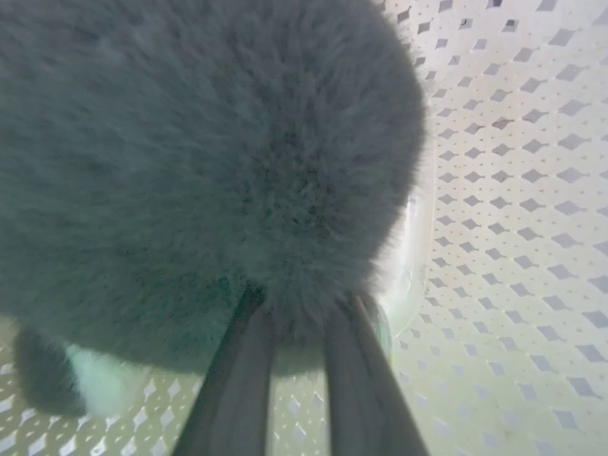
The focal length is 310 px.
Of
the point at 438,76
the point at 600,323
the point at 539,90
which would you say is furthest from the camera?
the point at 438,76

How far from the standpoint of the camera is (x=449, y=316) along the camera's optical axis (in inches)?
6.97

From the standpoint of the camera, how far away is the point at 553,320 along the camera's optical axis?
125mm

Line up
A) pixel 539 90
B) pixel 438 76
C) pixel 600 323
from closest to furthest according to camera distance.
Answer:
pixel 600 323 < pixel 539 90 < pixel 438 76

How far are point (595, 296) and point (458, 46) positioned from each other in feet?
0.41

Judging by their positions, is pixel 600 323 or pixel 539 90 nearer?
pixel 600 323

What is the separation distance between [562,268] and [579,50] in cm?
8.6

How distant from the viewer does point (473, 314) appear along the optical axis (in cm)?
16.4

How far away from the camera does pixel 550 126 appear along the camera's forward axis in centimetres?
12.9

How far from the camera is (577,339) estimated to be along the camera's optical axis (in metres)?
0.12

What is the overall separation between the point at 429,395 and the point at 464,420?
22 millimetres

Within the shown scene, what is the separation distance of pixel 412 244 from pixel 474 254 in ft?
0.12

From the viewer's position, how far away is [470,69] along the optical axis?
0.15 metres

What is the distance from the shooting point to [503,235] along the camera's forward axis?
15.4cm

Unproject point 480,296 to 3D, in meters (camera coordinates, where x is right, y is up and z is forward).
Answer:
(0.092, -0.036, 0.162)

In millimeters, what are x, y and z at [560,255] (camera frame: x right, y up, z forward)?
(108, -12, 127)

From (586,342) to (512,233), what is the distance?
2.18 inches

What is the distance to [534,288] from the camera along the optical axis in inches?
5.35

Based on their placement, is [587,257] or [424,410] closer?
[587,257]

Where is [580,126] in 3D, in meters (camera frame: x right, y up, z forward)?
(0.110, 0.040, 0.117)

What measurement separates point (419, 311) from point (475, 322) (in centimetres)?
3.8

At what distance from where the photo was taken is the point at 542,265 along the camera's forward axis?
134 millimetres

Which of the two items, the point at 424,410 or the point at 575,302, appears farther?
the point at 424,410
